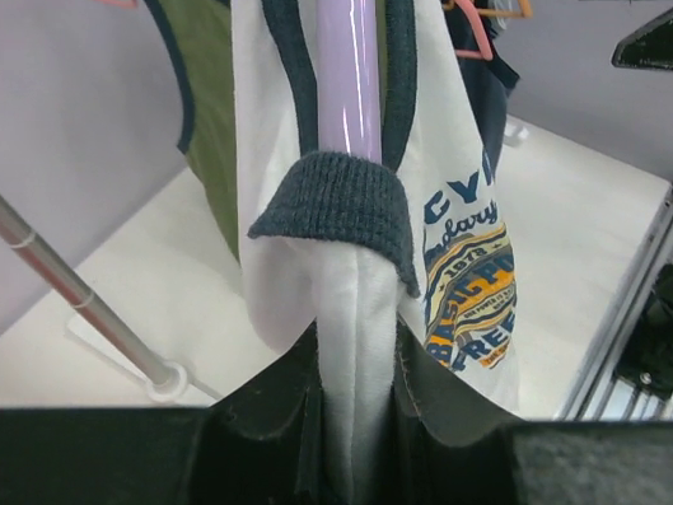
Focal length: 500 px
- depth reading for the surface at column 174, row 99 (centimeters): 81
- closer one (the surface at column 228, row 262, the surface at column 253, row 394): surface at column 253, row 394
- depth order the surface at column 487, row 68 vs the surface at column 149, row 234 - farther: surface at column 149, row 234
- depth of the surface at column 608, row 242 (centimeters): 73
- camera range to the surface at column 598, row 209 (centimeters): 77
